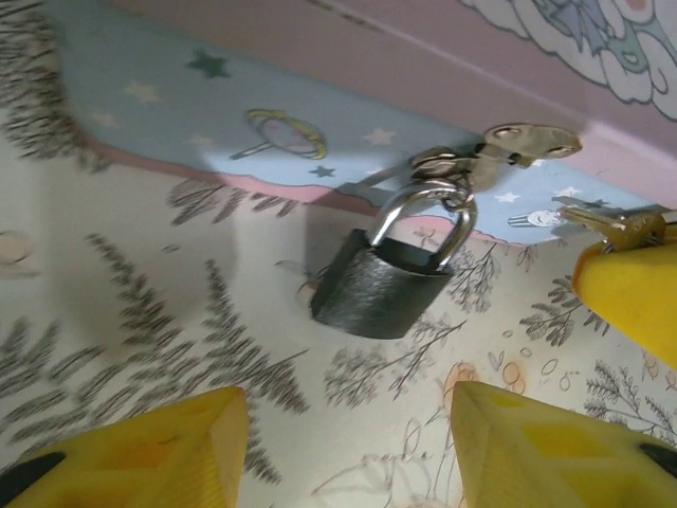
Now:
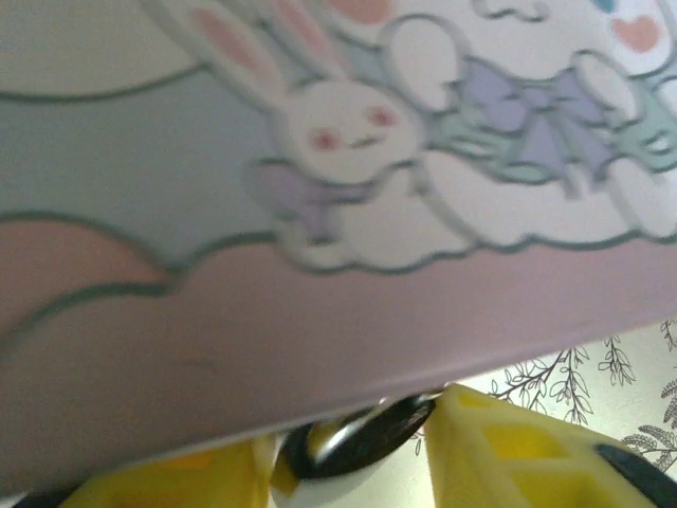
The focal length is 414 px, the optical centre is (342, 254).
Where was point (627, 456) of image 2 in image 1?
on the gripper
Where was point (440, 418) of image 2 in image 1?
on the gripper
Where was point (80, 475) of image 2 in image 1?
on the gripper
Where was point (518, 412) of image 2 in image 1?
on the gripper
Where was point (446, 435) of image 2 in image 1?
on the gripper
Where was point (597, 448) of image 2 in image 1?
on the gripper
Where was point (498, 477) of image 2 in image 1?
on the gripper
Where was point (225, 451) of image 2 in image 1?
on the gripper
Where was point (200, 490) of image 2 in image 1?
on the gripper
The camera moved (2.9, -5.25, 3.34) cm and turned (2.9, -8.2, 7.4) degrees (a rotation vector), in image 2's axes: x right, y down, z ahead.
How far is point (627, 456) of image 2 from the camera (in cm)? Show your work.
In image 1: it moves with the camera, so can't triangulate
Depth ≈ 6.0 cm
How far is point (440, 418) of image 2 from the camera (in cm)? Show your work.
In image 1: it moves with the camera, so can't triangulate
Depth ≈ 7.8 cm
